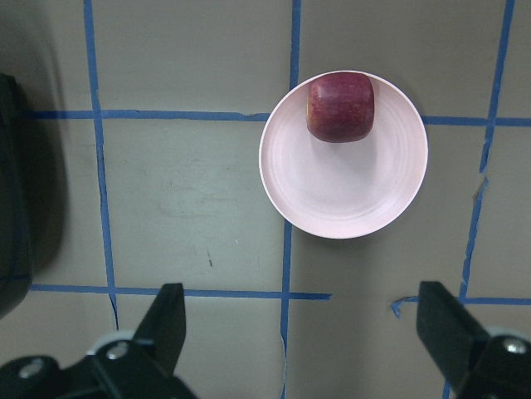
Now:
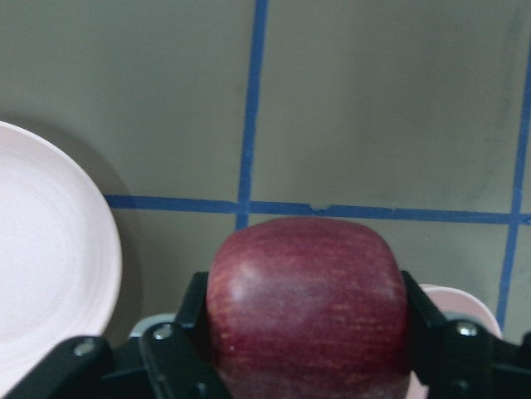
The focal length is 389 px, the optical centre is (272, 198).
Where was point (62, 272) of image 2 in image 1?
[382, 163]
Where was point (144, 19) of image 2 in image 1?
out of view
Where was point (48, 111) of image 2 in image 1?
[377, 65]
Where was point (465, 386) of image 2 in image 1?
on the gripper
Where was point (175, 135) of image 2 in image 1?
[452, 76]
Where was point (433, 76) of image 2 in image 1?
out of view
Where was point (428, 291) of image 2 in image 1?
out of view
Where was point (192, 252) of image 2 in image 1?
[456, 152]
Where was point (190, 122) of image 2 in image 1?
[462, 67]
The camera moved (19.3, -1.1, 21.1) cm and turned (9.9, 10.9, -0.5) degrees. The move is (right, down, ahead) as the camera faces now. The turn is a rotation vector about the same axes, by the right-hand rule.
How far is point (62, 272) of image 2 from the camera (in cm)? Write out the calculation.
Match in image 1: (382, 163)
Lens distortion: small
Corrected for the turn = (382, 163) rotated by (-9.9, -10.9, 0.5) degrees = (305, 231)
Parallax in x = 305 - 62 = 243 px
Pixels from centre = 305 - 272 = 33 px
Depth = (focal length × move right - pixels from centre × move ahead) / parallax = (389 × 19.3 - 33 × 21.1) / 243 = (7507.7 - 696.3) / 243 = 6811.4 / 243 = 28.0 cm
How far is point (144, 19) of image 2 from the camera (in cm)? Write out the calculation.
Match in image 1: out of view, so can't triangulate
Depth ≈ 28.3 cm
